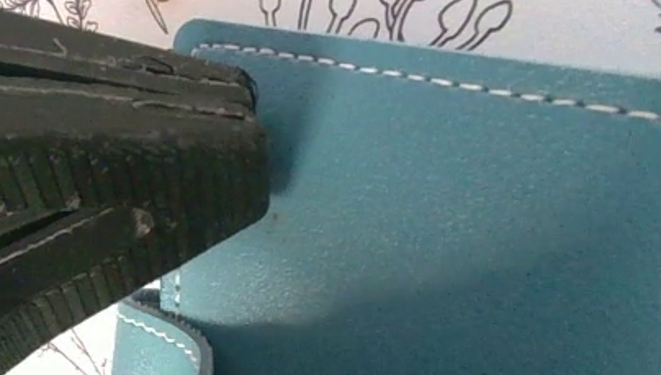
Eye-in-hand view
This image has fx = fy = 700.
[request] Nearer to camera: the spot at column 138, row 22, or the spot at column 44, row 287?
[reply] spot at column 44, row 287
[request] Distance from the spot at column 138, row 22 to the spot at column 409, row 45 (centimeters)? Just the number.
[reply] 5.1
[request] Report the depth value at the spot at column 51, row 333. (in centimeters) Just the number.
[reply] 8.0
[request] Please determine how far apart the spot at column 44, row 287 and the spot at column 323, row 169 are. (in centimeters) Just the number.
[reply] 3.5
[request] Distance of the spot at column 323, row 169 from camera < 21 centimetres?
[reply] yes
